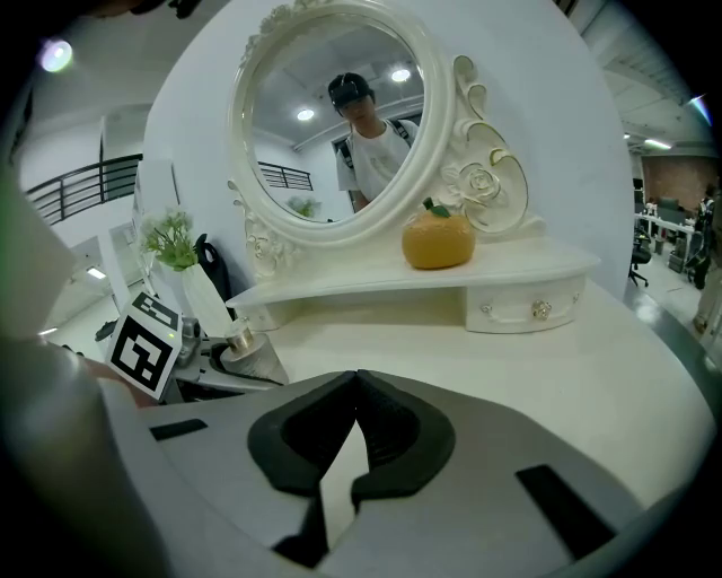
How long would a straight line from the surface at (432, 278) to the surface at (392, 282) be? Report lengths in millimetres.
about 51 millimetres
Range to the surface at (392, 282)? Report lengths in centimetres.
about 21.6 centimetres
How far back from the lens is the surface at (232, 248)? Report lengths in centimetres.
about 64.2 centimetres
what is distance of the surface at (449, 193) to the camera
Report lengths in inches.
about 9.2 inches
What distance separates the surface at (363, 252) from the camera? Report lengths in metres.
about 0.330 metres
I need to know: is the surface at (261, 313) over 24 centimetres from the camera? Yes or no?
yes
